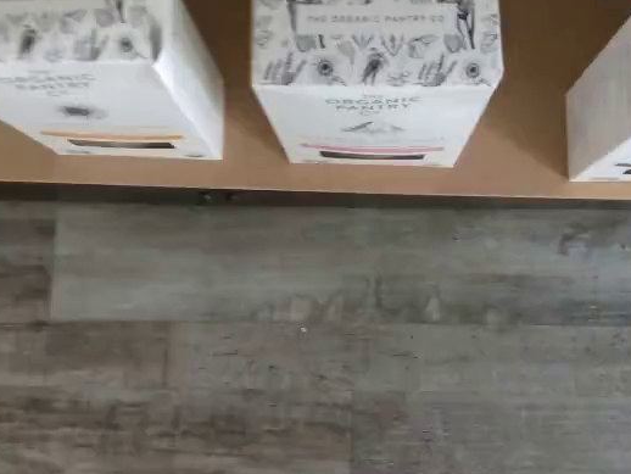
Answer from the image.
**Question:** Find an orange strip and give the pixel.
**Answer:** 111,137

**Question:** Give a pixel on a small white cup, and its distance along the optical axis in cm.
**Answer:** I don't see a small white cup.

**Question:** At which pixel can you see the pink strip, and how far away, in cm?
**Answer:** 373,70, 35.6cm

